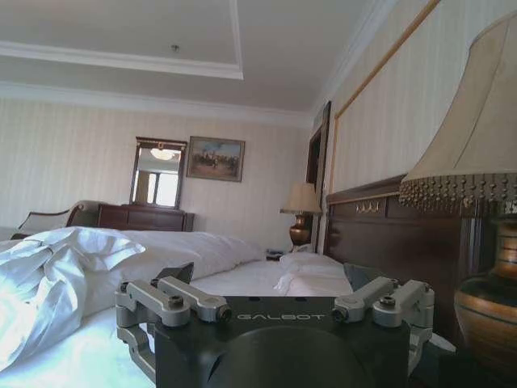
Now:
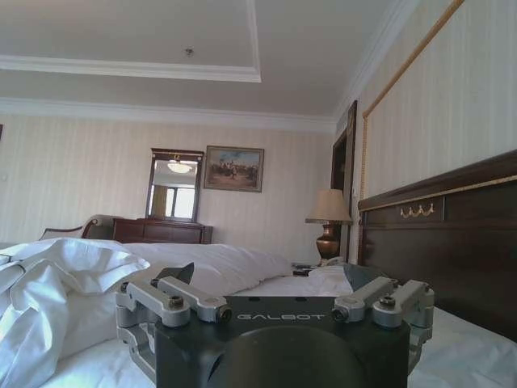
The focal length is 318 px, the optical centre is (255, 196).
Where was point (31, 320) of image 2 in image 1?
[61, 288]
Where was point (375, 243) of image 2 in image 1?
[340, 233]
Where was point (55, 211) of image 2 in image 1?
[39, 195]
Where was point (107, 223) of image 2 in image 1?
[92, 208]
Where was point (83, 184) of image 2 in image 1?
[67, 170]
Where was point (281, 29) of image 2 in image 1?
[262, 34]
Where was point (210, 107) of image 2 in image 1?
[194, 99]
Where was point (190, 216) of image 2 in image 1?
[172, 203]
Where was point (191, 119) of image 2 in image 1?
[175, 109]
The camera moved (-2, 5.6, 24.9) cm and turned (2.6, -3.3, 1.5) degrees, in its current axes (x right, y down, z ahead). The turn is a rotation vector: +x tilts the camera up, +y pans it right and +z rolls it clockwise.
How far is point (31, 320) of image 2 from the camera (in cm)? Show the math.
Same point in image 1: (61, 288)
Lens distortion: small
Without the rotation = (61, 288) rotated by (-2.6, 3.3, -1.5) degrees = (85, 305)
Shift in x = 85 - 31 = 54 px
Pixels from centre = 85 - 255 = -170 px
Depth = (focal length * move right - pixels from centre * move ahead) / shift = (318 * (-2) - (-170) * 24.9) / 54 = (-636 - (-4233)) / 54 = 3597 / 54 = 66.6 cm
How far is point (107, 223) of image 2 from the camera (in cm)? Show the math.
Same point in image 1: (92, 208)
Lens distortion: small
Without the rotation = (92, 208) rotated by (-2.6, 3.3, -1.5) degrees = (115, 226)
Shift in x = 115 - 107 = 8 px, too small to triangulate
Estimated depth ≈ 366.3 cm
